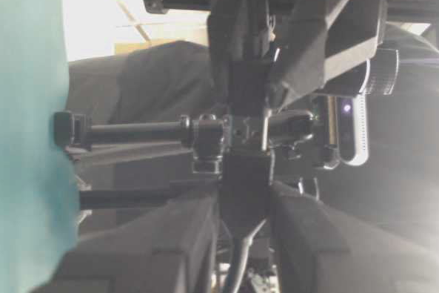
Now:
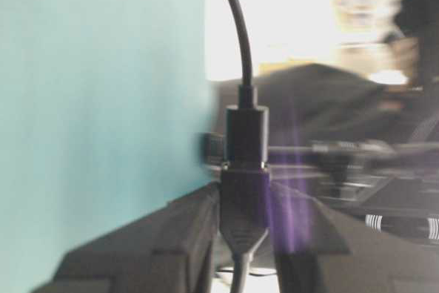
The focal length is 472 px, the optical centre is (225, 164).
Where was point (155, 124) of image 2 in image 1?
[10, 106]
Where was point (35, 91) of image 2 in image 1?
out of view
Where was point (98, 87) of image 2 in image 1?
out of view
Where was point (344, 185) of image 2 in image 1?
[212, 158]
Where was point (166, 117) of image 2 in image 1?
[21, 97]
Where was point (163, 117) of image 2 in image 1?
[17, 97]
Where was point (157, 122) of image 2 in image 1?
[11, 102]
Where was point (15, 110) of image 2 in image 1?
out of view
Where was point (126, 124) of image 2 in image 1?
out of view
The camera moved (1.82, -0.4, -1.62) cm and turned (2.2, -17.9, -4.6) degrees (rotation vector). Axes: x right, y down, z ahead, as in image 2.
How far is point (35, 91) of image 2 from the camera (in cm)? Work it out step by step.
Match in image 1: out of view, so can't triangulate
Estimated depth ≈ 26.6 cm
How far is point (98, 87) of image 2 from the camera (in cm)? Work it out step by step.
Match in image 1: out of view, so can't triangulate
Estimated depth ≈ 32.2 cm
